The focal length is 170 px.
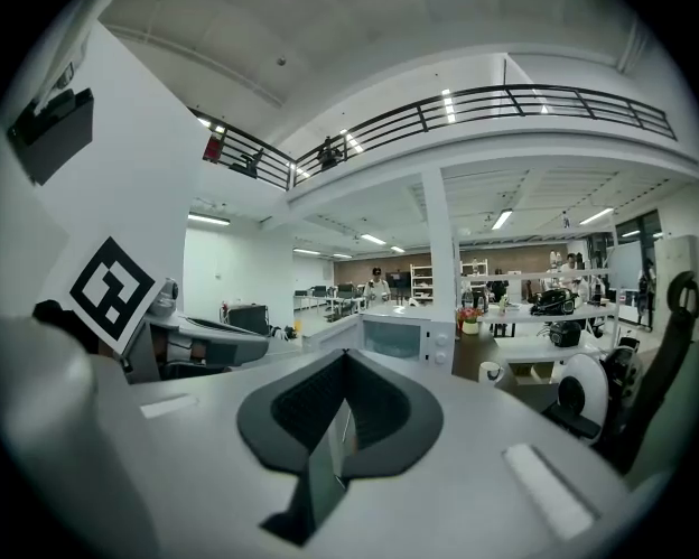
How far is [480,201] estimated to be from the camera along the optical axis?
8.033ft

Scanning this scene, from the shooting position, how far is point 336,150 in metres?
2.395

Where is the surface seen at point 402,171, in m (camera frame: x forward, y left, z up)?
(1.638, -0.594, 1.193)

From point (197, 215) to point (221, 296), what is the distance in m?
1.516

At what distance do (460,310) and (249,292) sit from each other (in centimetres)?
363.4

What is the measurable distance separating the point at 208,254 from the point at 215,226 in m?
0.564

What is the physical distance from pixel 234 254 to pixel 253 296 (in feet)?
3.138

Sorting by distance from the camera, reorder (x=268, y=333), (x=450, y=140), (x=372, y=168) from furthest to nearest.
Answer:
(x=268, y=333)
(x=372, y=168)
(x=450, y=140)

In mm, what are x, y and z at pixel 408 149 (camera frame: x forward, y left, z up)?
(1491, -638, 1397)

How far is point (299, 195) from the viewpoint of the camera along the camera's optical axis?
2.511 m

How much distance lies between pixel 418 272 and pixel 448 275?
4.293 m

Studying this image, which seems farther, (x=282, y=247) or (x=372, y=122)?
(x=282, y=247)

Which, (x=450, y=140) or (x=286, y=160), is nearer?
(x=450, y=140)

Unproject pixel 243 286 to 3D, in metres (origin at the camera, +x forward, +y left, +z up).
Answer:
(3.170, 2.189, -0.151)

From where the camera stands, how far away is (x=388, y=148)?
161.0cm

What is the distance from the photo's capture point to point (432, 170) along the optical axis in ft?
4.791

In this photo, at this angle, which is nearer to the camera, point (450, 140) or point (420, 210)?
point (450, 140)

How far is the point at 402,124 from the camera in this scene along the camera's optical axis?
1791 millimetres

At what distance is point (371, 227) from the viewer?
4.312 metres

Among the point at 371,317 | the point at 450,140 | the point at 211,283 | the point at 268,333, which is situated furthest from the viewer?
the point at 268,333

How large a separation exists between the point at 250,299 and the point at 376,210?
3197mm

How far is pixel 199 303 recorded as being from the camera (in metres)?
2.442

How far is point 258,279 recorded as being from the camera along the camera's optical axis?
11.356 feet
